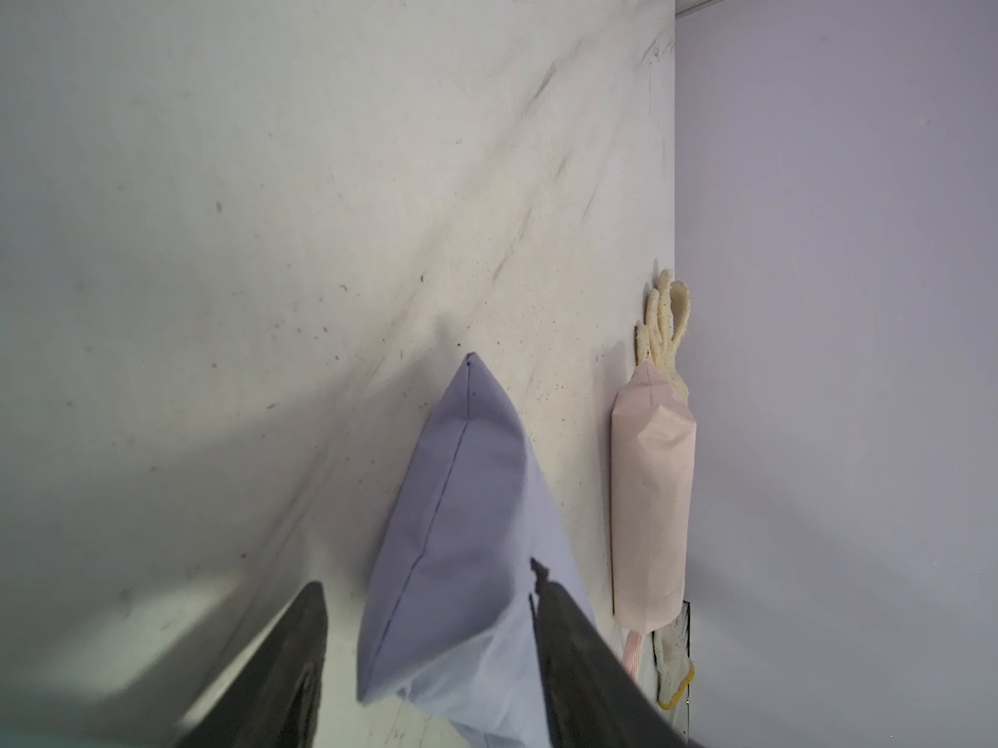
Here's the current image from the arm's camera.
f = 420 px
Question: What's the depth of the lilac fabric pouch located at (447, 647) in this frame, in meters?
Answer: 0.096

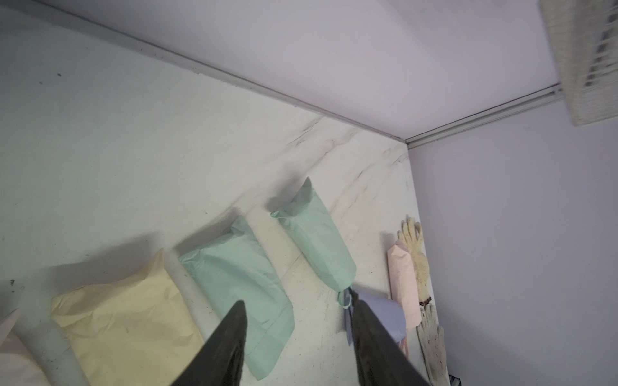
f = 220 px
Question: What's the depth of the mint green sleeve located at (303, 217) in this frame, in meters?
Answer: 0.320

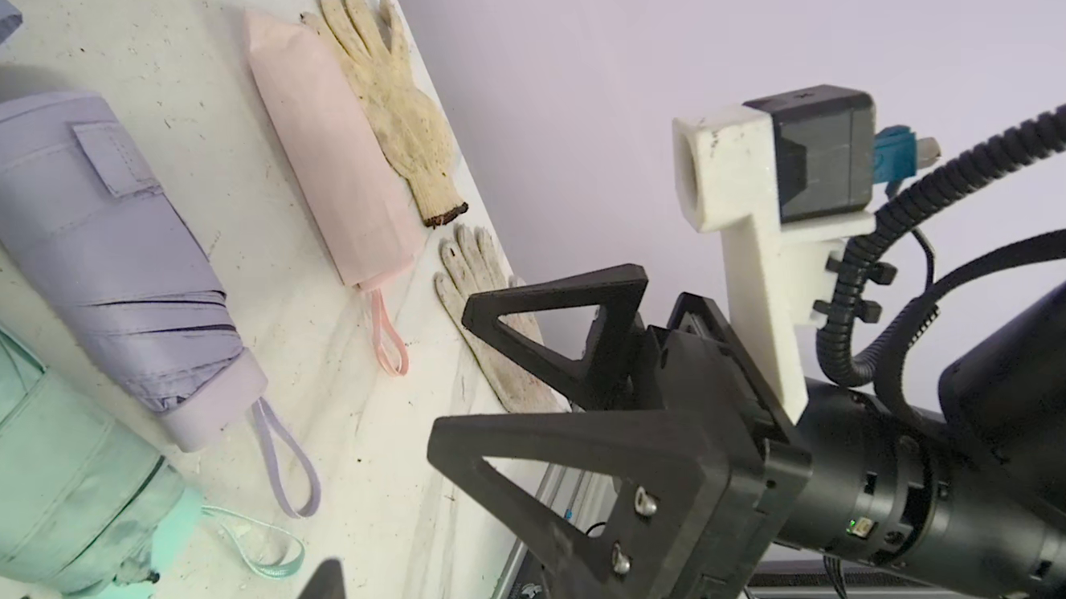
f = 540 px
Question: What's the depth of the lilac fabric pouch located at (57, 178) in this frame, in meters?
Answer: 0.219

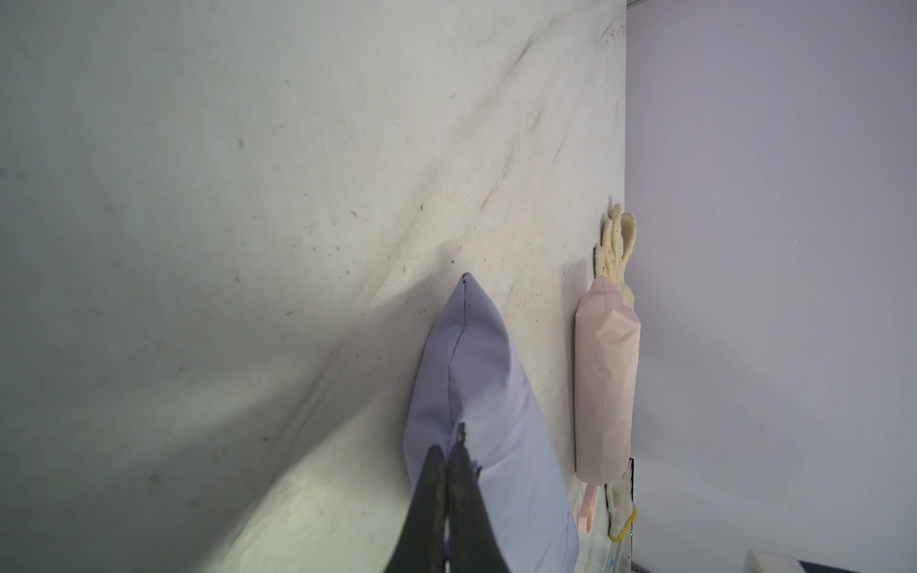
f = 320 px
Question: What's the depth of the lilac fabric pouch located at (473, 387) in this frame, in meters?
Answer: 0.110

